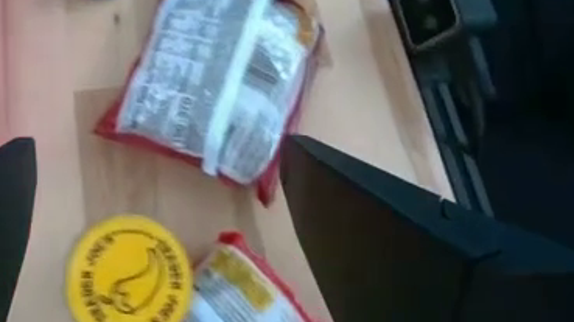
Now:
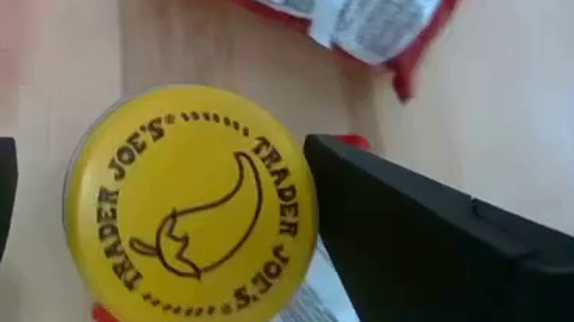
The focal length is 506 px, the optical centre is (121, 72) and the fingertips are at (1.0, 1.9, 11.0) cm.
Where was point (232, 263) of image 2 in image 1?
[149, 305]
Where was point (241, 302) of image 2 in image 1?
out of view
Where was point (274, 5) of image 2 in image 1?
[179, 149]
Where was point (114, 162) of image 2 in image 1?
[88, 257]
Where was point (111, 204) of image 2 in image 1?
[87, 278]
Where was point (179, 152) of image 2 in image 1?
[120, 249]
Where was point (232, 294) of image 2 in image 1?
[150, 321]
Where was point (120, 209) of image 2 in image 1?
[93, 280]
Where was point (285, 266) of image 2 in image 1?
[175, 305]
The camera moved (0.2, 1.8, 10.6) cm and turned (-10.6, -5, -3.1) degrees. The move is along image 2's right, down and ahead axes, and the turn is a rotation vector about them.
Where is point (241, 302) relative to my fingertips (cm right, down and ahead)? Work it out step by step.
Same point in image 1: out of view, so can't triangulate
Depth by eye: about 9.1 cm
Right of the camera = (x - centre x) * depth / focal length = (241 - 121) * 9.1 / 506 = 2.2 cm
Down from the camera = (y - centre y) * depth / focal length = (302 - 72) * 9.1 / 506 = 4.1 cm
From the fingertips = (right, down, depth) - fingertips = (2.2, 4.1, 9.1) - (1.0, 1.9, 11.0) = (1.2, 2.2, -1.9) cm
Would the fingertips close on that exact spot? maybe
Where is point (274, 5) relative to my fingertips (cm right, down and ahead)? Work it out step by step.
Same point in image 1: (179, 149)
Lens distortion: small
Without the rotation = (179, 149) rotated by (10.6, 5, 3.1) degrees = (222, 59)
Parallax in y = 59 - 5 = 54 px
Pixels from centre = 59 - 72 = -13 px
Depth = (focal length * move down - pixels from centre * move ahead) / parallax = (506 * 1.8 - (-13) * 10.6) / 54 = (910.8 - (-137.8)) / 54 = 1048.6 / 54 = 19.4 cm
Right of the camera = (x - centre x) * depth / focal length = (274 - 121) * 19.4 / 506 = 5.9 cm
Down from the camera = (y - centre y) * depth / focal length = (5 - 72) * 19.4 / 506 = -2.6 cm
From the fingertips = (right, down, depth) - fingertips = (5.9, -2.6, 19.4) - (1.0, 1.9, 11.0) = (4.9, -4.5, 8.4) cm
Would the fingertips close on that exact spot? no
